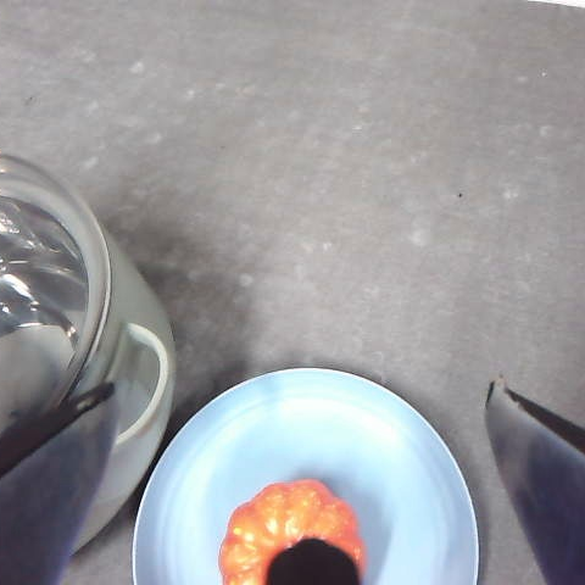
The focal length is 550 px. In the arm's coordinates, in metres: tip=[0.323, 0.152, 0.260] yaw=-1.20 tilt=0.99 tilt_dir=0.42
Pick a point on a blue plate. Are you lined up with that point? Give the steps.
Blue plate: pixel (324, 425)
Where the gripper would land if lowered vertically: (322, 547)
Offset right in the picture ≈ 0.001 m
Offset up in the picture ≈ 0.083 m
Picture right, in the arm's axes = (cos(yaw), sin(yaw)) = (cos(-1.20), sin(-1.20)) = (0.362, -0.932)
Picture up, in the arm's axes = (-sin(yaw), cos(yaw)) = (0.932, 0.362)
Move = offset right * picture right + offset up * picture up = 0.001 * (0.362, -0.932) + 0.083 * (0.932, 0.362) = (0.078, 0.029) m
Target = tip + move = (0.323, 0.152) + (0.078, 0.029) = (0.401, 0.181) m
Distance to move = sqrt(0.078^2 + 0.029^2) = 0.083 m
Lined up (within 0.02 m)? 0.083 >= 0.02, so no
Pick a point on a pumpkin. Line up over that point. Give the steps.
Pumpkin: pixel (291, 512)
Where the gripper would land if lowered vertically: (322, 547)
Offset right in the picture ≈ -0.016 m
Offset up in the picture ≈ 0.017 m
Picture right, in the arm's axes = (cos(yaw), sin(yaw)) = (cos(-1.20), sin(-1.20)) = (0.362, -0.932)
Picture up, in the arm's axes = (-sin(yaw), cos(yaw)) = (0.932, 0.362)
Move = offset right * picture right + offset up * picture up = -0.016 * (0.362, -0.932) + 0.017 * (0.932, 0.362) = (0.010, 0.021) m
Target = tip + move = (0.323, 0.152) + (0.010, 0.021) = (0.333, 0.173) m
Distance to move = sqrt(0.010^2 + 0.021^2) = 0.023 m
Lined up before the move (within 0.02 m)? 0.023 >= 0.02, so no
